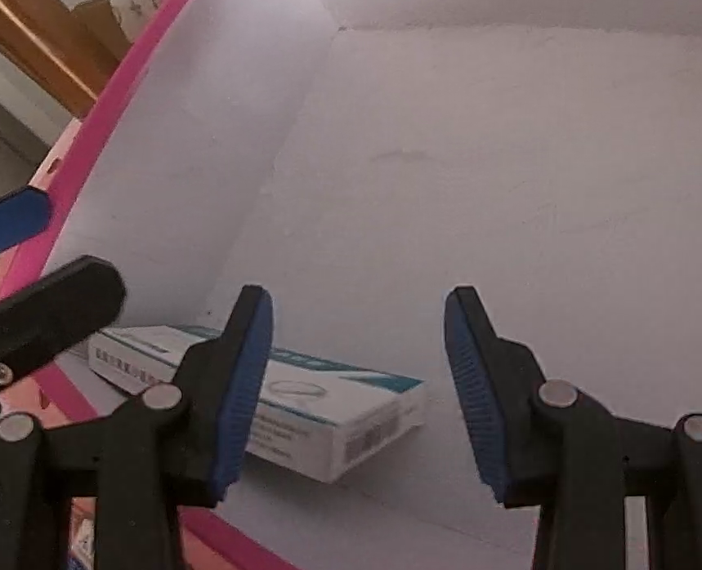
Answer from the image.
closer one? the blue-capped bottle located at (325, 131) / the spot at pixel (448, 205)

not found

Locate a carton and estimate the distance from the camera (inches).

(327, 414), 5.4 in

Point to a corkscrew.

not visible

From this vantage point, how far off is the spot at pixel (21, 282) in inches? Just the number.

6.4

